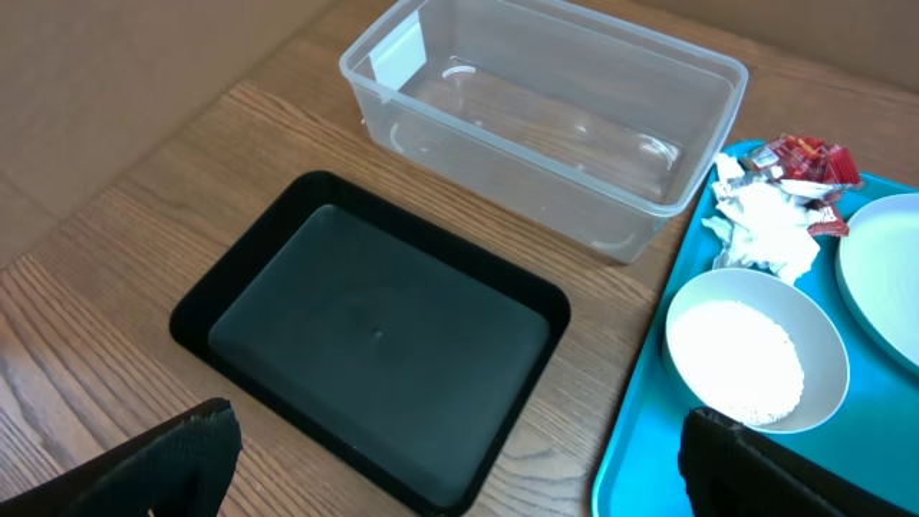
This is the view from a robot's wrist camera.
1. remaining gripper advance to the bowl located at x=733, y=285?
approx. 24.6 centimeters
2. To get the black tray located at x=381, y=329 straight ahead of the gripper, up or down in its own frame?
down
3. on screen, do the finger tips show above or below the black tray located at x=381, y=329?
below
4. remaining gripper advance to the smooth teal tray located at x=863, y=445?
approx. 16.9 centimeters
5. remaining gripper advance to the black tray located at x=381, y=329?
approx. 25.4 centimeters
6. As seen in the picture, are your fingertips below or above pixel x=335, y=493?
above
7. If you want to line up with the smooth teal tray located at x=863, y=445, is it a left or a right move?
right
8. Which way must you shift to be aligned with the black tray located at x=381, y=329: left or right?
left
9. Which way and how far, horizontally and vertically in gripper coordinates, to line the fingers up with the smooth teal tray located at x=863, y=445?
28.9 centimeters to the right and 19.4 centimeters down
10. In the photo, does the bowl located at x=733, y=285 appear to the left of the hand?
no
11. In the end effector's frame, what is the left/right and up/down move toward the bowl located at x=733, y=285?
21.2 centimeters to the right and 10.5 centimeters down
